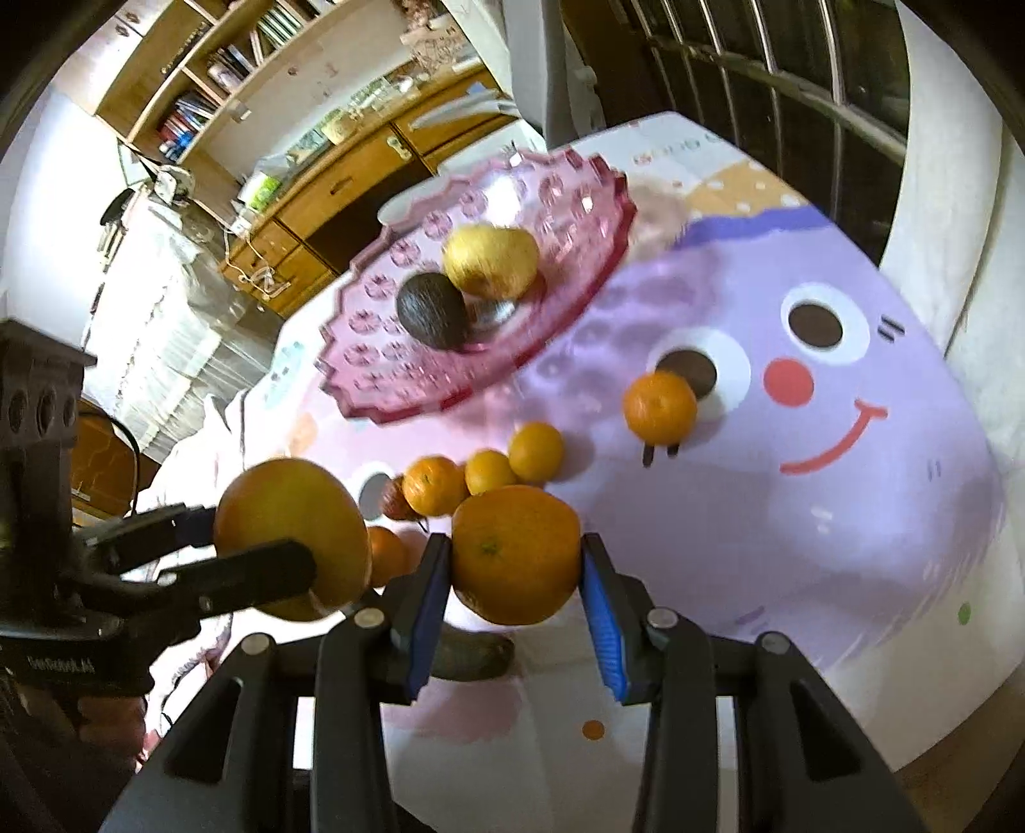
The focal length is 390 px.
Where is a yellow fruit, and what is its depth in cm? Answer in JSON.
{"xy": [535, 449], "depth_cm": 22.3}
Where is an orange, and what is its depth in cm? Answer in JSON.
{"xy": [514, 536], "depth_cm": 10.8}
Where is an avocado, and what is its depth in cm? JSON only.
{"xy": [432, 313], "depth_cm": 28.4}
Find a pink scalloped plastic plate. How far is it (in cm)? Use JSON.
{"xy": [571, 200], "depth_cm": 27.6}
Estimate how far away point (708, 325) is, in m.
0.23
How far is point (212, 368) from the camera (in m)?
1.30
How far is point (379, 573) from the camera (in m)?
0.24
